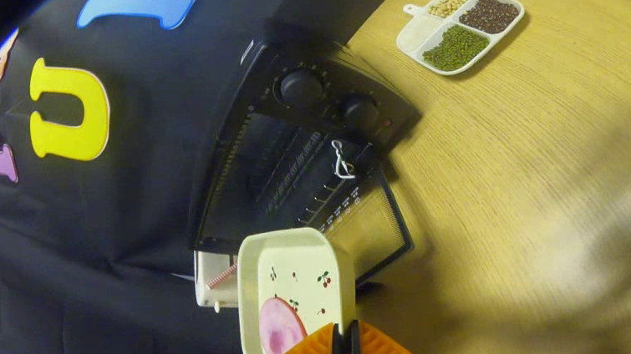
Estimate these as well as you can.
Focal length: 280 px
Input: The spot at (440, 224) is how far from the camera? (in cm) Digits only.
Output: 21.4
Input: Okay, the spot at (247, 337) versus the spot at (373, 15): which one's closer to the camera?
Output: spot at (247, 337)
Input: Looking at this photo, what's the depth of the spot at (531, 348)? (in cm) Digits only.
Output: 9.9
Input: Is it the case that the spot at (443, 97) lies farther from the camera than the spot at (571, 225)?
Output: yes
